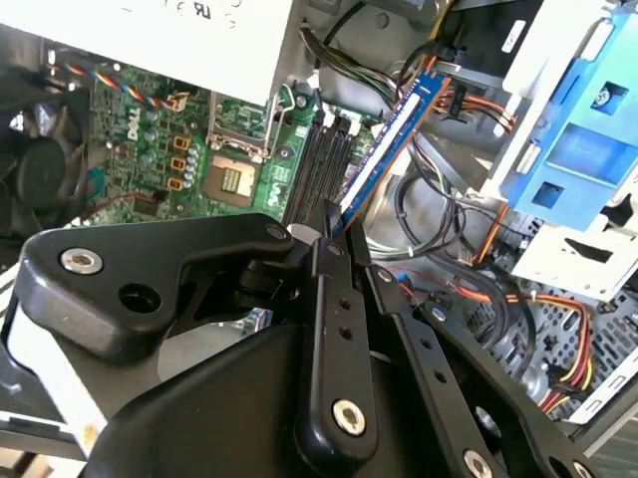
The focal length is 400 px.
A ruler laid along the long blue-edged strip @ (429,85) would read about 59 millimetres.
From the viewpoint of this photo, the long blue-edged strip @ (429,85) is 135 millimetres away.
